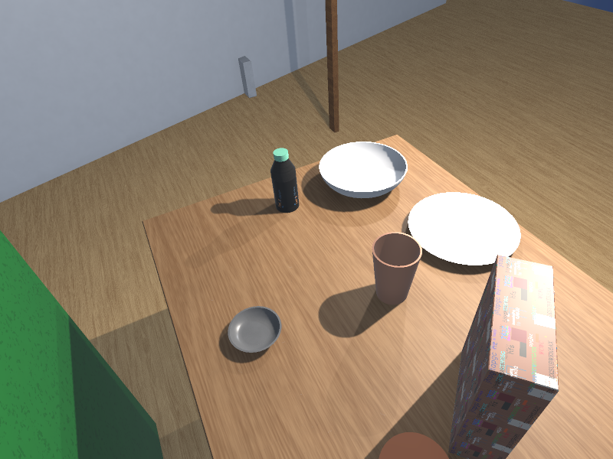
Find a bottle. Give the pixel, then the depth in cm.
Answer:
(284,182), 83.9 cm

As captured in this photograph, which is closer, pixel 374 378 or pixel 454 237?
pixel 374 378

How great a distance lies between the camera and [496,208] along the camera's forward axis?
0.83m

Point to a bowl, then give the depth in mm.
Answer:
(363, 169), 986 mm

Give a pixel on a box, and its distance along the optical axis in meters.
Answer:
(506, 361), 0.384 meters

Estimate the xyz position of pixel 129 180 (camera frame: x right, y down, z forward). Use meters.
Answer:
(-1.100, -0.303, 2.542)

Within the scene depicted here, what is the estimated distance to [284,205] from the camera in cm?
88.1

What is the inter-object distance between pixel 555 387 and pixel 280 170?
59.7cm

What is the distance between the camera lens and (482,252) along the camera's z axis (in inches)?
30.06

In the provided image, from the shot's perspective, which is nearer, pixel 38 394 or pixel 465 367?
pixel 465 367

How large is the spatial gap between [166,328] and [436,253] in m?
1.33

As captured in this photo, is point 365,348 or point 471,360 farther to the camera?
point 365,348

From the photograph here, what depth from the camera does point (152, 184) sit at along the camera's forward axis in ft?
8.19

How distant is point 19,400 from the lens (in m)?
0.63

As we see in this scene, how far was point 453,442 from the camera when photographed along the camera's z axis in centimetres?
50.5

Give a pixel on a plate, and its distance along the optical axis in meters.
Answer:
(463,228), 0.818 meters

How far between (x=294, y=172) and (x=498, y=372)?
0.56m

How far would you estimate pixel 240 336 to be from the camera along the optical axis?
670mm

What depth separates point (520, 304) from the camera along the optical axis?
428mm

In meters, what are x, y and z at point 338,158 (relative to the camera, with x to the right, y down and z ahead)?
(0.077, -0.171, 0.987)

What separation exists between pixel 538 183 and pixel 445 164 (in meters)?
0.51
